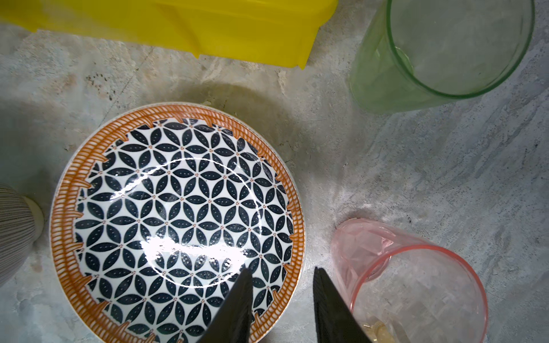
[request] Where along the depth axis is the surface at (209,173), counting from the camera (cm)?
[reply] I'd estimate 18.4 cm.
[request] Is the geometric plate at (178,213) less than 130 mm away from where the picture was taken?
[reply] No.
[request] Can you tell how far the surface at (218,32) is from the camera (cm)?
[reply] It's 14.3 cm away.
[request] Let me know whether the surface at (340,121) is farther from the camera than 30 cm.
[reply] No.
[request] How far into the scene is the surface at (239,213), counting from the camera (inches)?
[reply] I'd say 7.3 in.
